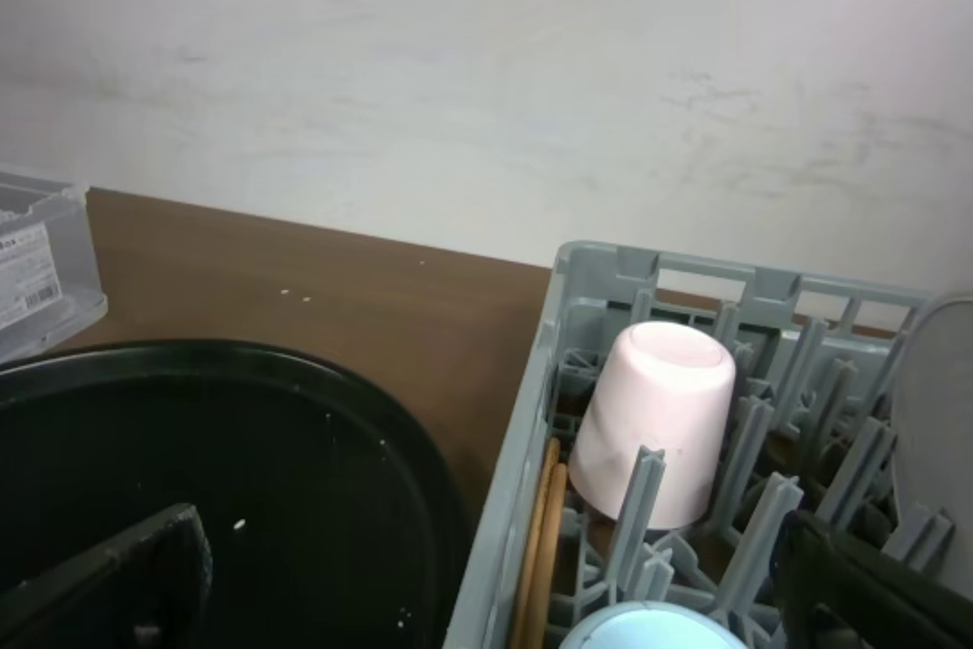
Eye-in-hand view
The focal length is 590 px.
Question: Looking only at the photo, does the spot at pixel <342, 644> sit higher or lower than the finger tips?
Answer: lower

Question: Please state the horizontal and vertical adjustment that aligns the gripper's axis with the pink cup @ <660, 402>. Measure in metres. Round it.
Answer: 0.08 m right and 0.07 m down

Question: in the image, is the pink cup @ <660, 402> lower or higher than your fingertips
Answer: higher

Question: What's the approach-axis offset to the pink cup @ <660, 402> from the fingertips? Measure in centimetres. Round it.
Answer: 16 cm

